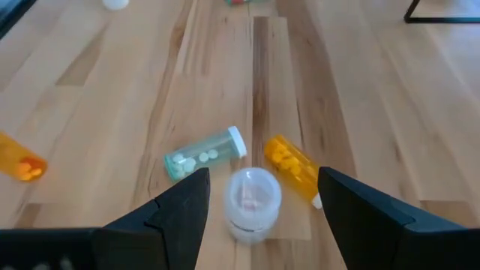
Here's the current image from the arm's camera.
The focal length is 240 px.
How far ahead of your fingertips is the orange bottle at (295, 166), counting only the way the gripper faces? Measure in inches. Leave out the unit.
3.1
What is the projected distance from the fingertips to the green bottle at (205, 159) along the approach direction? Measure in inches. Leave out the unit.
3.3
Which side of the fingers is the green bottle at (205, 159) on, and how far over? Measure in inches.
1.7 to the left
What's the sideways correction so the jaws line up with the orange bottle at (295, 166)? Measure in inches.
1.2 to the right
